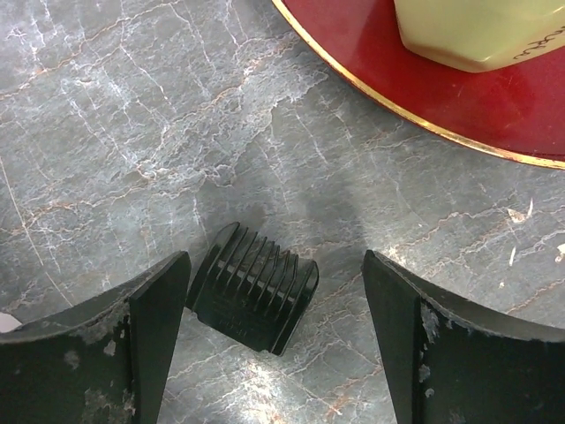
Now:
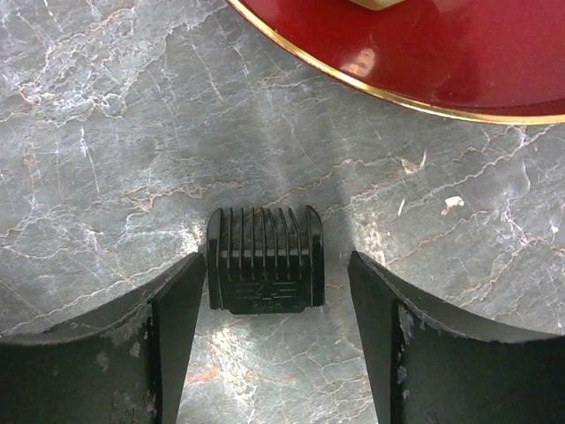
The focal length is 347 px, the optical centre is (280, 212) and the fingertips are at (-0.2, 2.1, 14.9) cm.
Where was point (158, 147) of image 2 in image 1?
[267, 211]
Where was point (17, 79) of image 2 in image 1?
[135, 158]
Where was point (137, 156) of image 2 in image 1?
[247, 222]
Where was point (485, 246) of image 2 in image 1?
out of view
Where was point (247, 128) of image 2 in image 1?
[353, 189]
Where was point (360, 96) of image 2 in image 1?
[461, 151]
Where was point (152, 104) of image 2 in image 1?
[260, 172]
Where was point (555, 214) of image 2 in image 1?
out of view
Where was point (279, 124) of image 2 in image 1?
[384, 184]
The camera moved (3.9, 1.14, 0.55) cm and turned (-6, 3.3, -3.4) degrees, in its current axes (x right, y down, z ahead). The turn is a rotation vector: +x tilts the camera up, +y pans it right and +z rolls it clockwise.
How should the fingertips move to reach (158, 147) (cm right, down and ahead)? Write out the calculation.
Same point in image 1: (267, 211)
Lens distortion: small
Without the rotation = (267, 211) rotated by (6, -3.3, 3.4) degrees = (248, 173)
Parallax in x = 248 − 158 = 90 px
Pixels from centre = 248 − 280 = -32 px
Depth = (focal length × move right − pixels from centre × move ahead) ÷ parallax = (347 × 3.9 − (-32) × 0.55) ÷ 90 = (1353.3 − (-17.6)) ÷ 90 = 1370.9 ÷ 90 = 15.2 cm
Right of the camera = (x − centre x) × depth ÷ focal length = (158 − 280) × 15.2 ÷ 347 = -5.3 cm
Down from the camera = (y − centre y) × depth ÷ focal length = (147 − 212) × 15.2 ÷ 347 = -2.8 cm
From the fingertips = (right, down, depth) − fingertips = (-5.3, -2.8, 15.2) − (-0.2, 2.1, 14.9) = (-5.1, -4.9, 0.3) cm
Would the fingertips close on that exact spot? no
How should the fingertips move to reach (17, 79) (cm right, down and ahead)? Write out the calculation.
Same point in image 1: (135, 158)
Lens distortion: small
Without the rotation = (135, 158) rotated by (6, -3.3, 3.4) degrees = (112, 108)
Parallax in x = 112 − 17 = 95 px
Pixels from centre = 112 − 280 = -168 px
Depth = (focal length × move right − pixels from centre × move ahead) ÷ parallax = (347 × 3.9 − (-168) × 0.55) ÷ 95 = (1353.3 − (-92.4)) ÷ 95 = 1445.7 ÷ 95 = 15.2 cm
Right of the camera ≈ -11.7 cm
Down from the camera ≈ -5.9 cm
From the fingertips = (right, down, depth) − fingertips = (-11.7, -5.9, 15.2) − (-0.2, 2.1, 14.9) = (-11.5, -8.0, 0.3) cm
Would the fingertips close on that exact spot? no
